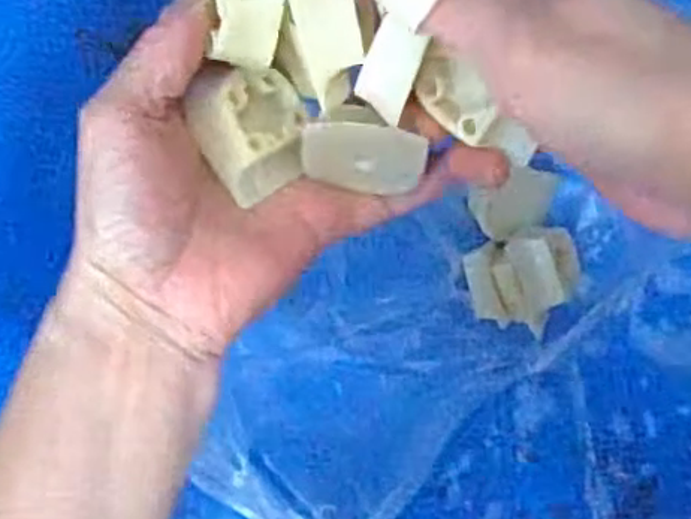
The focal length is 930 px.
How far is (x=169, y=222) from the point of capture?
27.8cm

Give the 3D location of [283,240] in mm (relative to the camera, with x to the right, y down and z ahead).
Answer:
(-21, -7, 302)

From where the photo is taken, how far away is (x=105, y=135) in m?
0.27

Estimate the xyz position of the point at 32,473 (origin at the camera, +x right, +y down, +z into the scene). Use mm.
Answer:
(-84, 57, 247)

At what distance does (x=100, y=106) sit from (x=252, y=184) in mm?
60

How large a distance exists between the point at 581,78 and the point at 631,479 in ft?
1.03

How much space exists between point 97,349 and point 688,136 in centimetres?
16.7

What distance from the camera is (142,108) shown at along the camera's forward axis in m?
0.27

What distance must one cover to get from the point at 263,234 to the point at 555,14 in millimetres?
121

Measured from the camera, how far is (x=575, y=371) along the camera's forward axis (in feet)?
1.53

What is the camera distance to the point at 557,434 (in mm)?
477

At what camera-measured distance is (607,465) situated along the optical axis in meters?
0.48

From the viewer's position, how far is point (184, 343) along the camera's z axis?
0.910 ft

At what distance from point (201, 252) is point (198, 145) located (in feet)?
0.13

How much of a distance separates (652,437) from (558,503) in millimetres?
57

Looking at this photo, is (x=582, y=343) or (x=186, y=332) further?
(x=582, y=343)

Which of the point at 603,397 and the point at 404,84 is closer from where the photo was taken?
the point at 404,84

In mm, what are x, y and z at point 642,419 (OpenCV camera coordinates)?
(144, 77, 473)

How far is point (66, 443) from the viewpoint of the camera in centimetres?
25.1

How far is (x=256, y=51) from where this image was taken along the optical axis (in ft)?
0.91
